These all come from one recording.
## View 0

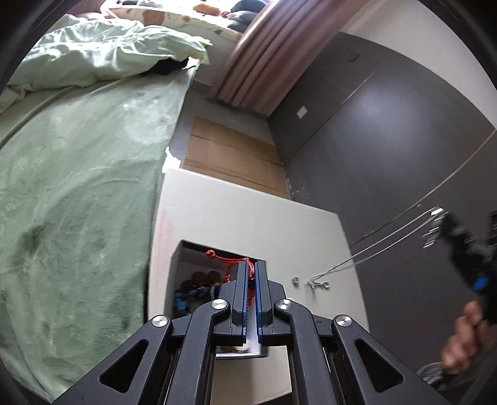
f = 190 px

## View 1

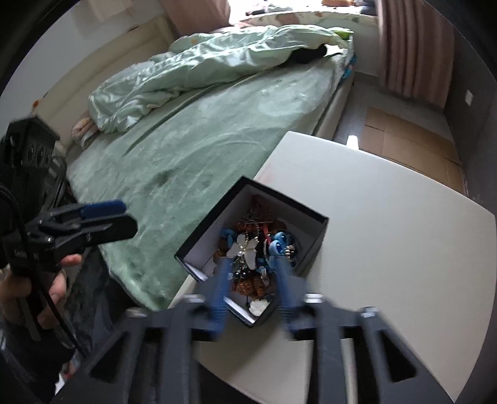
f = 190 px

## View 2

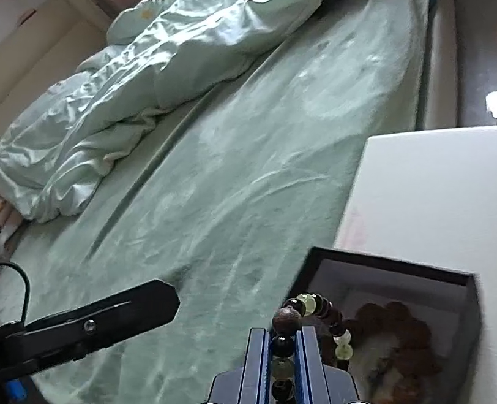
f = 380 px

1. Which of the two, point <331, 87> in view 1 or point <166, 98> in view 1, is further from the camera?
Point <166, 98> in view 1
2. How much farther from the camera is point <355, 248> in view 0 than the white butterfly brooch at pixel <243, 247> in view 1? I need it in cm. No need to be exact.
55cm
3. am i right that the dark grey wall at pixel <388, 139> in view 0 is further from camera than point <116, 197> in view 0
Yes
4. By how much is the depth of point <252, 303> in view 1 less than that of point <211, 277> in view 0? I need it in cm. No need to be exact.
4cm
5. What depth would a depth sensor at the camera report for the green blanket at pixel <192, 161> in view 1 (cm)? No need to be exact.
Approx. 33cm
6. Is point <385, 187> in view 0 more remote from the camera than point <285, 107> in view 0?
No
